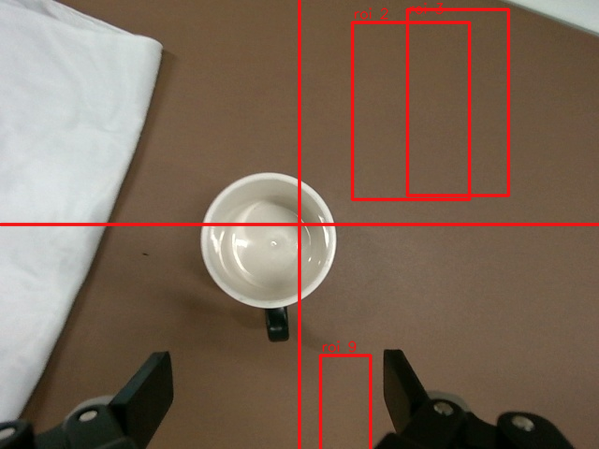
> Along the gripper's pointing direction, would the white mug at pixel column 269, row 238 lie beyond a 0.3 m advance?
No
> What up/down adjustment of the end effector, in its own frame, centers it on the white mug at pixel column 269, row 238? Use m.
Move 0.028 m up.
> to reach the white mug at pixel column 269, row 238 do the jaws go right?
No
